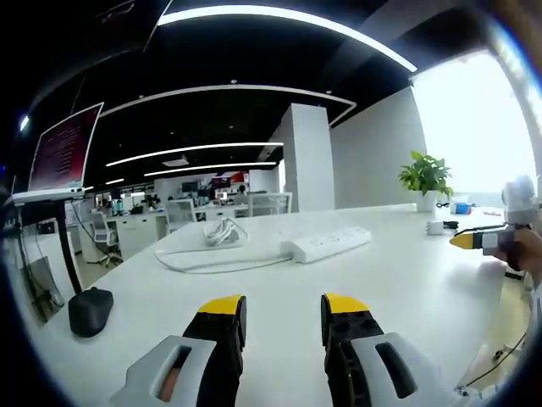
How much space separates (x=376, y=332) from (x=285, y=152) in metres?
3.764

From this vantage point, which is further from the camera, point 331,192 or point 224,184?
point 224,184

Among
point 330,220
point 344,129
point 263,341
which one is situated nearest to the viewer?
point 263,341

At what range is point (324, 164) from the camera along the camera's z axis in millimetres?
3307

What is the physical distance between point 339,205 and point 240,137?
3.182m

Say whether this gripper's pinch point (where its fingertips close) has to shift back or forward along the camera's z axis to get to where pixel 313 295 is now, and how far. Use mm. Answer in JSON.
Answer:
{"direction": "forward", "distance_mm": 80}

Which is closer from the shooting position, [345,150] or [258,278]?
[258,278]

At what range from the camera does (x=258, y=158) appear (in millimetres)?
5368

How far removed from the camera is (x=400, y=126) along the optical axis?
2029 mm

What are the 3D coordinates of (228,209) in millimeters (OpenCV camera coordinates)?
(-681, -61, 2315)

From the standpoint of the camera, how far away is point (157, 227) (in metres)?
2.082

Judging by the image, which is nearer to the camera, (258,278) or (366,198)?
(258,278)

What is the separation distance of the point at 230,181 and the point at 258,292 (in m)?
5.261

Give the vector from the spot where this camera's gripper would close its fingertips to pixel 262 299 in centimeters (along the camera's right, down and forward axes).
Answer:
(-1.9, 5.5, 7.8)

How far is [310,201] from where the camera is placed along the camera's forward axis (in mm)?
3294

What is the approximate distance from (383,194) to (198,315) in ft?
10.280

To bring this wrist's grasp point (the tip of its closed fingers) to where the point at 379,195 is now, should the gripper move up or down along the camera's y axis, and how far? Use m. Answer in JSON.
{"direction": "up", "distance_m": 0.360}

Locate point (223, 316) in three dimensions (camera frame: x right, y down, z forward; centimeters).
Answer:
(-2.9, 5.2, 7.7)

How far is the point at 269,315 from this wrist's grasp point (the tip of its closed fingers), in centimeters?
7.4

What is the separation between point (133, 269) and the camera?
0.871 feet

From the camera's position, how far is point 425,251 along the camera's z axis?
27.4 cm

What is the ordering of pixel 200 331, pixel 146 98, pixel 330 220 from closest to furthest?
pixel 200 331
pixel 330 220
pixel 146 98

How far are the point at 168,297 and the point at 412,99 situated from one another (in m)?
3.117

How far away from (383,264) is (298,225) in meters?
0.443

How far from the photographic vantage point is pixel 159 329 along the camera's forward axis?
0.126 meters

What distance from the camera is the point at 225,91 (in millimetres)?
2565

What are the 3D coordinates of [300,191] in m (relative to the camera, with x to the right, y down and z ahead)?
(0.374, -0.406, 3.227)
